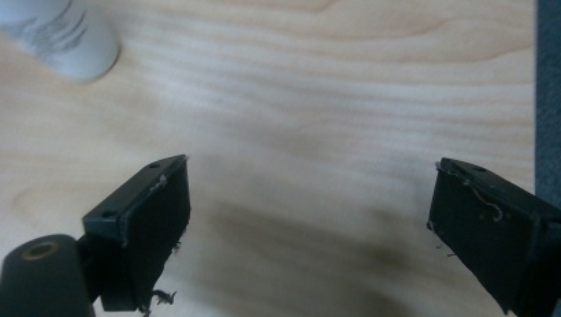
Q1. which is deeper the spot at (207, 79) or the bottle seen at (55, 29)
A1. The spot at (207, 79).

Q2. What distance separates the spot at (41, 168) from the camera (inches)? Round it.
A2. 5 inches.

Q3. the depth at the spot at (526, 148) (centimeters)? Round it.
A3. 12 centimeters.

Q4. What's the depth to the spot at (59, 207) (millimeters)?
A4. 114 millimeters.

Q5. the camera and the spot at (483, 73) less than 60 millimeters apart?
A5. No.

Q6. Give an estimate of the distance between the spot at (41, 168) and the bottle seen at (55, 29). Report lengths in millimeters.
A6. 55 millimeters.

